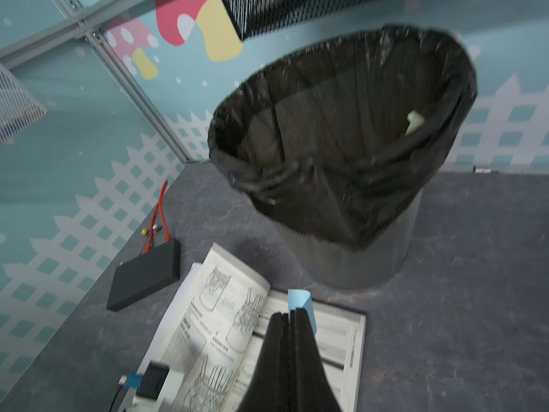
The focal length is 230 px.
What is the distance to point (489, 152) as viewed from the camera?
1.408ft

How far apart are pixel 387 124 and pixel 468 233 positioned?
0.760 feet

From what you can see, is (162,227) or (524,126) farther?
(162,227)

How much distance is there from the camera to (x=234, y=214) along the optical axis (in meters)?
0.605

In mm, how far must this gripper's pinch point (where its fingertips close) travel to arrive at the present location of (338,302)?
327

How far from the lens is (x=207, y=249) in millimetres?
561

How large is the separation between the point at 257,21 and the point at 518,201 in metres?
0.501

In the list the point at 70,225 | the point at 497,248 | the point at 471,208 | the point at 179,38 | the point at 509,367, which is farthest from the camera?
the point at 70,225

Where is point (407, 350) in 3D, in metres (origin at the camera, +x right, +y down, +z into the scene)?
(0.188, 0.189, 0.318)

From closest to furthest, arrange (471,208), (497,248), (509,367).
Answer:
(509,367) < (497,248) < (471,208)

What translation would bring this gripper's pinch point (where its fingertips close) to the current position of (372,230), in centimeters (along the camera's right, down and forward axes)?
(7.2, -3.0, 8.3)

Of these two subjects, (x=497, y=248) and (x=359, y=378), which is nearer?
(x=359, y=378)

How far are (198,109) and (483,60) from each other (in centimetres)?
64.4

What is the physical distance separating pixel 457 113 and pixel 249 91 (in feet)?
0.834

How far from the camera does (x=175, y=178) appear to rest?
2.822 feet

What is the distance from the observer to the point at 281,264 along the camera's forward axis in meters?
0.470

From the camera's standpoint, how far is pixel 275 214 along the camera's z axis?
21.1cm

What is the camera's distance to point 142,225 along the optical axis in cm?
70.4

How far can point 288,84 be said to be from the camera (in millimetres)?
354

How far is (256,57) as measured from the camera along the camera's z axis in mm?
489

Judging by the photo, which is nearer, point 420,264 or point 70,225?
point 420,264

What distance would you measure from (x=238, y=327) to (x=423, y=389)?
0.261 meters

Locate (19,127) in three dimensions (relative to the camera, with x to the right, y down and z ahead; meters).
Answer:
(-0.437, -0.126, 0.419)

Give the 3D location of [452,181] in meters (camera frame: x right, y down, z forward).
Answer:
(0.361, -0.046, 0.445)

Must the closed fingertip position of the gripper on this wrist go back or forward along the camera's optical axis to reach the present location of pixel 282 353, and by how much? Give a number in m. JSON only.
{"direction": "back", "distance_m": 0.024}

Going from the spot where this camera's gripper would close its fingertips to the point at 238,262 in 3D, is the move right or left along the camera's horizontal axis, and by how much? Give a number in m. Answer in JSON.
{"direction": "left", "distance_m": 0.067}

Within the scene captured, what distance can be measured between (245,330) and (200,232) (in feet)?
0.993
